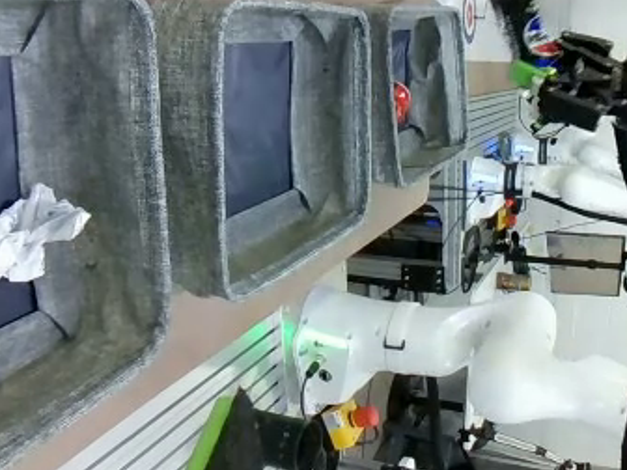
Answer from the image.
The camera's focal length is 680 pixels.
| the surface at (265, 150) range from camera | 65.6cm |
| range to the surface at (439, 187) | 199.9cm |
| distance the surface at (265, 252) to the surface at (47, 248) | 23.8cm |
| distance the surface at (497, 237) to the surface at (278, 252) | 183.1cm |
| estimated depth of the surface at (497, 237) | 231.3cm |
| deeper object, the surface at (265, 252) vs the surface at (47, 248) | The surface at (265, 252) |
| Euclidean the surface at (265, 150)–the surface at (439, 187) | 140.9cm |
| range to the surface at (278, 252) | 61.1cm |
